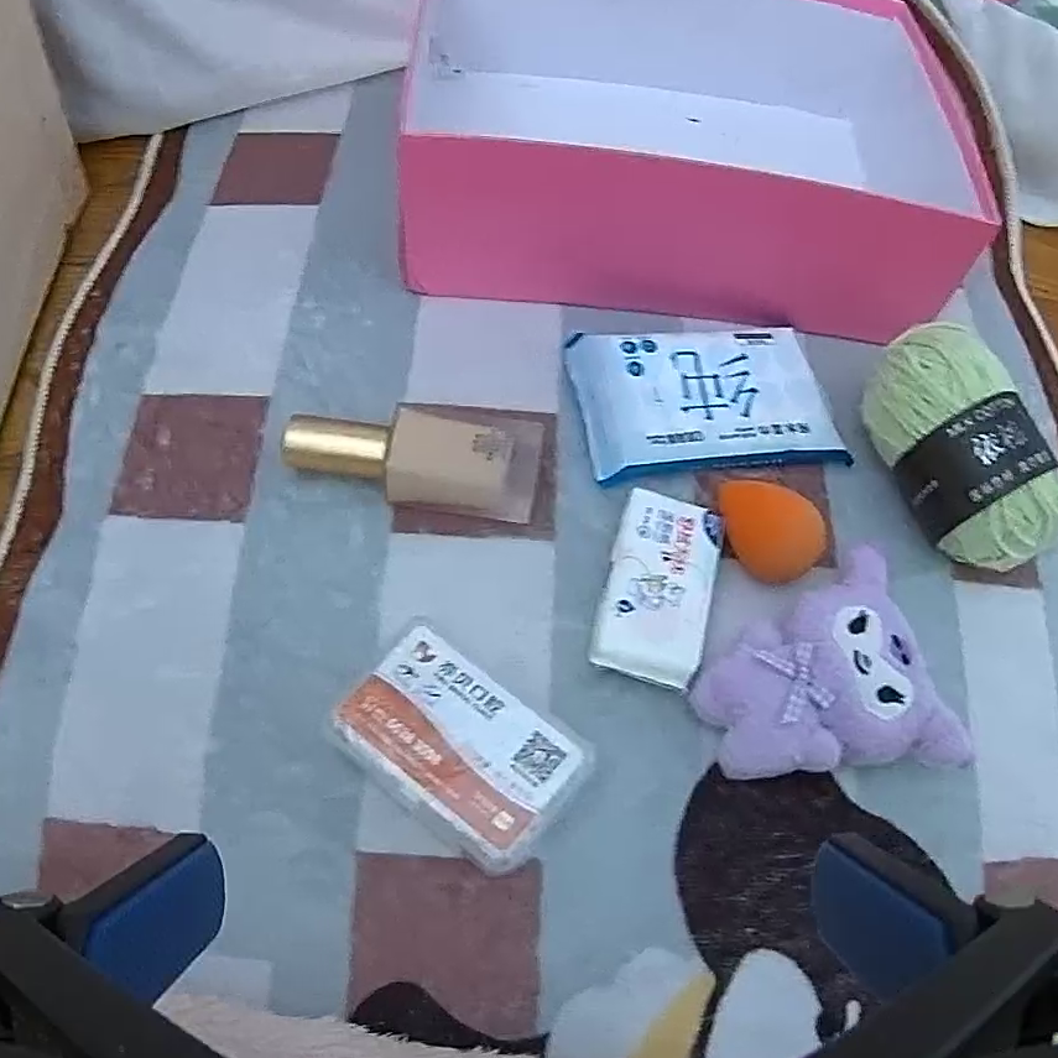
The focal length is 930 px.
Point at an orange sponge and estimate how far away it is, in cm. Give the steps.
Location: (771, 530)
Edge pixels: (723, 481), (810, 568)
Size in pixels = sqrt((810 - 723)**2 + (568 - 481)**2) = 123 px
True size ~ 5.3 cm
Distance from the camera = focal length * true size / size in pixels = 930 * 5.3 / 123 = 40.1 cm
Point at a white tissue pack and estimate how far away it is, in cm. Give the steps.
Location: (657, 590)
Edge pixels: (607, 576), (712, 604)
Size in pixels = sqrt((712 - 607)**2 + (604 - 576)**2) = 109 px
True size ~ 4.5 cm
Distance from the camera = focal length * true size / size in pixels = 930 * 4.5 / 109 = 38.4 cm
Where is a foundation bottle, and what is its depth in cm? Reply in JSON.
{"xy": [426, 457], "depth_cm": 37.0}
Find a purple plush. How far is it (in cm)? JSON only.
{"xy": [828, 677], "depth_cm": 35.1}
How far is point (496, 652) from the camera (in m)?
0.377
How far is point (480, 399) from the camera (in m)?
0.421
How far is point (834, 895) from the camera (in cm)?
12.4
